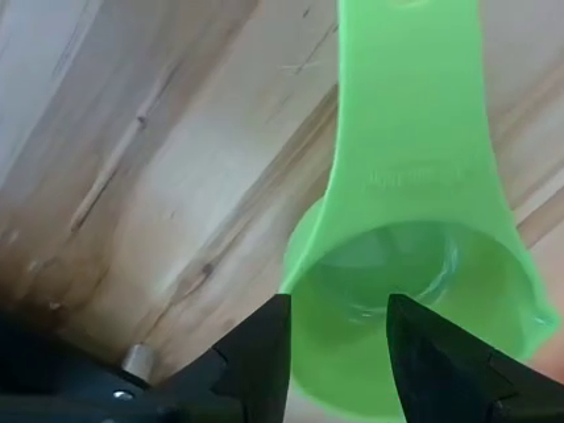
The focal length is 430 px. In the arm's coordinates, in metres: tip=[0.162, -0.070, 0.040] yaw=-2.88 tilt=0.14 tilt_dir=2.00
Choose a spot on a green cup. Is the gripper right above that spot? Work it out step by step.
Green cup: at (427, 206)
Spot straight below the gripper: (336, 262)
Error right in the image: about 0.020 m
Error up in the image: about 0.027 m
Image right, in the arm's axes = (cos(yaw), sin(yaw)) = (cos(-2.88), sin(-2.88)) = (-0.966, -0.259)
Image up, in the arm's axes = (-sin(yaw), cos(yaw)) = (0.259, -0.966)
Move = error right * image right + error up * image up = 0.020 * (-0.966, -0.259) + 0.027 * (0.259, -0.966) = (-0.012, -0.031) m
New position = tip + move = (0.162, -0.070) + (-0.012, -0.031) = (0.150, -0.101) m
Distance to move = sqrt((-0.012)^2 + (-0.031)^2) = 0.033 m
Lined up (within 0.02 m)? 0.033 >= 0.02, so no
